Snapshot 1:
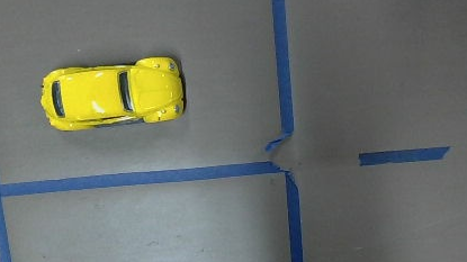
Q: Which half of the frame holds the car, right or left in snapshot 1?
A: Left.
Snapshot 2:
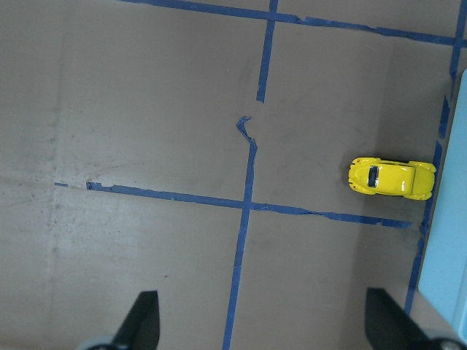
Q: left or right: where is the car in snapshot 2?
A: Right.
